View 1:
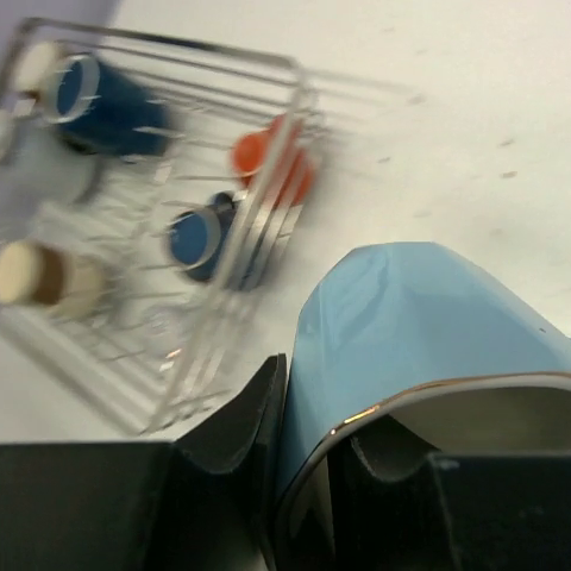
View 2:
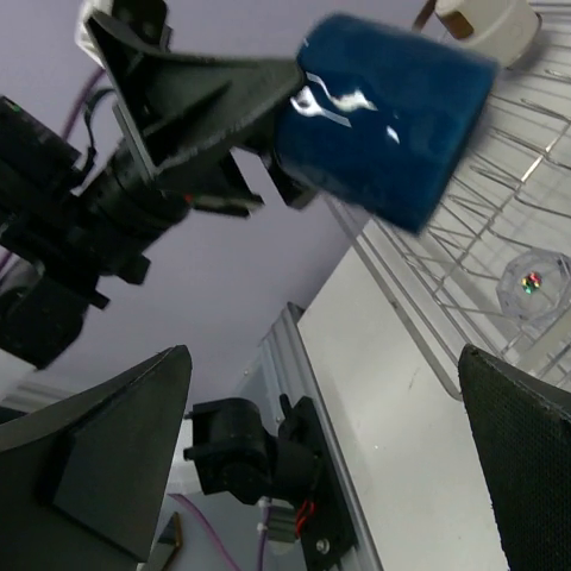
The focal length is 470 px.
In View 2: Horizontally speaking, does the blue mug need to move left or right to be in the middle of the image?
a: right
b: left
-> b: left
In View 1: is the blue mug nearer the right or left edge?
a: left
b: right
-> a: left
